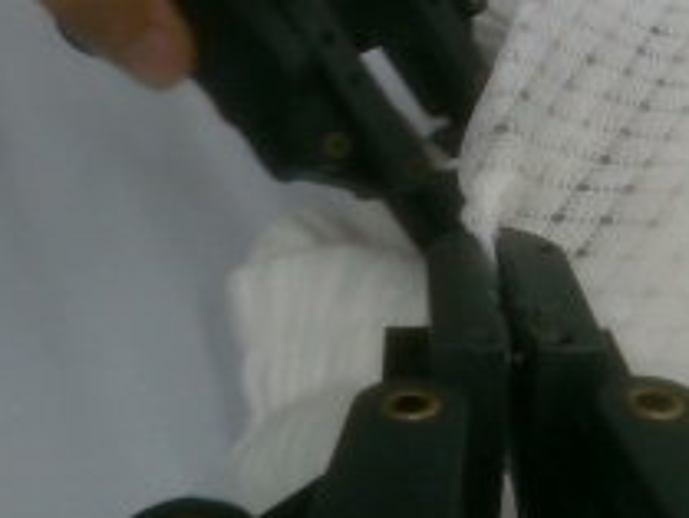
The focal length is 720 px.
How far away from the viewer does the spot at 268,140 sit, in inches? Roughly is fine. 6 in
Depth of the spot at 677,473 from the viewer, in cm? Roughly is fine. 6 cm
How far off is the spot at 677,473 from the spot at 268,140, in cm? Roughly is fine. 12 cm
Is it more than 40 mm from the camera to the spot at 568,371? yes
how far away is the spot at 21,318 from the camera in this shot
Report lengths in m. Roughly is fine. 0.23 m
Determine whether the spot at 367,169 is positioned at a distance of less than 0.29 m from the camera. yes
